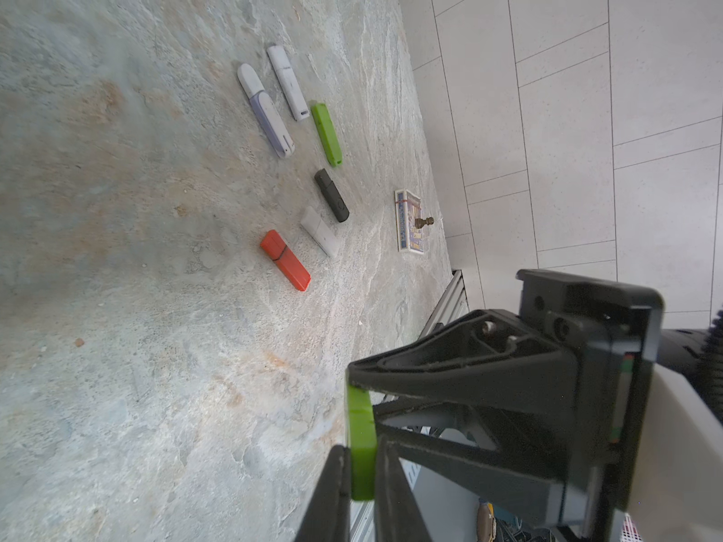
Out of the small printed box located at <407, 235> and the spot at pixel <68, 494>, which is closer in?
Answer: The spot at pixel <68, 494>.
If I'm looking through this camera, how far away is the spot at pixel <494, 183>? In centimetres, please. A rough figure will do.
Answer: 62 centimetres.
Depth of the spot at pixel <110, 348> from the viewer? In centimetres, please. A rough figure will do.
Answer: 15 centimetres.
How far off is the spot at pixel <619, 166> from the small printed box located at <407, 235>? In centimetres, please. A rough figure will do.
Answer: 41 centimetres.
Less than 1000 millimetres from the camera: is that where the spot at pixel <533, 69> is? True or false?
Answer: True.
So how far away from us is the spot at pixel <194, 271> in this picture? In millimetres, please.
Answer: 192 millimetres.
